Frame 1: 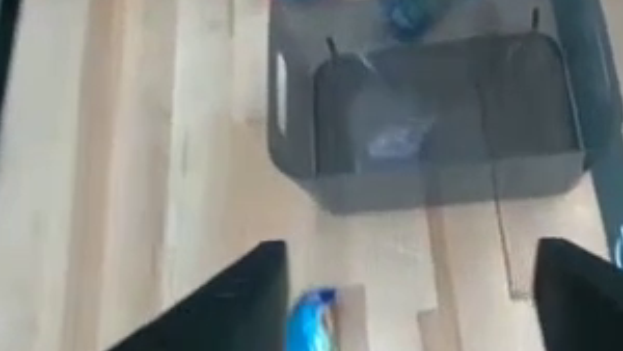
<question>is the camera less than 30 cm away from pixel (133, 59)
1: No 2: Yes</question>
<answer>1</answer>
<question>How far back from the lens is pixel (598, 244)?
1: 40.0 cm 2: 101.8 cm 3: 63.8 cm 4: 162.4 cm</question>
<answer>1</answer>
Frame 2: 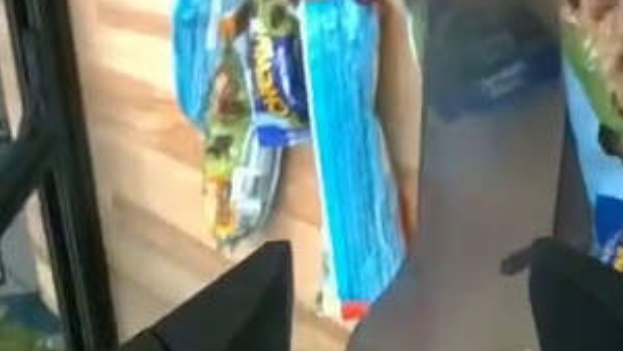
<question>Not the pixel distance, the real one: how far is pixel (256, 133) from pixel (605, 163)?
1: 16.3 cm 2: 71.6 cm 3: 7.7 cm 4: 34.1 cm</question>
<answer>1</answer>
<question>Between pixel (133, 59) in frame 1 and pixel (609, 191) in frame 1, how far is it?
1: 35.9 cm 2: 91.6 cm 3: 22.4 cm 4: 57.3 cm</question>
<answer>1</answer>
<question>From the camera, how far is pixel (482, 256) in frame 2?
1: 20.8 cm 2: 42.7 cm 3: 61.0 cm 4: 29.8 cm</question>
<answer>1</answer>
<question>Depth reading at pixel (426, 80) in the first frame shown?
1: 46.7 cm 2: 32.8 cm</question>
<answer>1</answer>
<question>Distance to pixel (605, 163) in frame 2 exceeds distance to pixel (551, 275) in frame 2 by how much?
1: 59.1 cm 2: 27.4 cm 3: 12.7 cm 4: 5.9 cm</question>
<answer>4</answer>
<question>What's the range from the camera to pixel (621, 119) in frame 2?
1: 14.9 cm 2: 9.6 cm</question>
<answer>1</answer>
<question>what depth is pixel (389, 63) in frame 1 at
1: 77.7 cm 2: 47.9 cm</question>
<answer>2</answer>
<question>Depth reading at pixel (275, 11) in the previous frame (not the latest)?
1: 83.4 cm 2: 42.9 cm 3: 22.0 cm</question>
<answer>2</answer>
